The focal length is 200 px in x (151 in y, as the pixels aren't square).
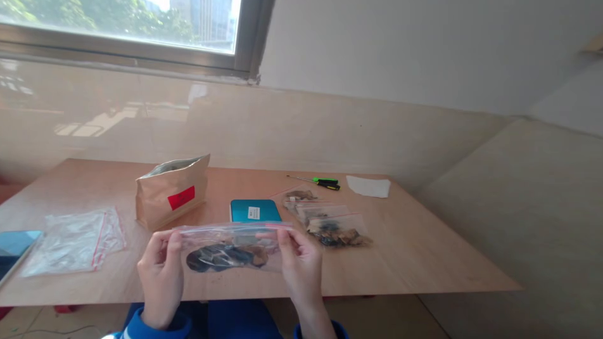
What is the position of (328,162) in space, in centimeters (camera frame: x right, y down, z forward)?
(9.1, -3.1, 82.8)

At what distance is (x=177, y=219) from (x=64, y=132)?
7.463 feet

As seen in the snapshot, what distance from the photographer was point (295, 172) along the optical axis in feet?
2.66

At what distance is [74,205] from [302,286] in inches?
23.64

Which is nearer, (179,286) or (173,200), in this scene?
(179,286)

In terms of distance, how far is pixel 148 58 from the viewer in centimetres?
43.2

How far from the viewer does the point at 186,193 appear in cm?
40.2

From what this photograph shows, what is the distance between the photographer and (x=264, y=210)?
0.54 metres

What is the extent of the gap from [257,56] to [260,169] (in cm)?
46.7

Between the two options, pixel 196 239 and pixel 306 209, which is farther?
pixel 306 209

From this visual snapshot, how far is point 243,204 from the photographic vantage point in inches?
20.88

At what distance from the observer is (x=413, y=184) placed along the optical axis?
3.485 ft

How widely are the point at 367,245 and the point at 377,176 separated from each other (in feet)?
1.50

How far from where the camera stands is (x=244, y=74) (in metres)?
0.53

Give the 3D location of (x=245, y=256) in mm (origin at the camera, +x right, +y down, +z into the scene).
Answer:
(-75, 160, 262)

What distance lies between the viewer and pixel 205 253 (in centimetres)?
24.7

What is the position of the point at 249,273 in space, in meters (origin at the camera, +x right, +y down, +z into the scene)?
(-0.107, 0.291, 0.405)

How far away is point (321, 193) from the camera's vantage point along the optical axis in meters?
0.72

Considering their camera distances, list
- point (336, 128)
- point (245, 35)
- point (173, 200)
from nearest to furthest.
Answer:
point (173, 200)
point (245, 35)
point (336, 128)

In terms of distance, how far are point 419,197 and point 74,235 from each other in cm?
125.9

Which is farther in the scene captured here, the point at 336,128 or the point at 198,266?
the point at 336,128

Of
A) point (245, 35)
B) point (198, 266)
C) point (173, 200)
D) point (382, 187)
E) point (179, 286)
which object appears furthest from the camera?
point (382, 187)

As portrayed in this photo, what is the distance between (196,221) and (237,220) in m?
0.11
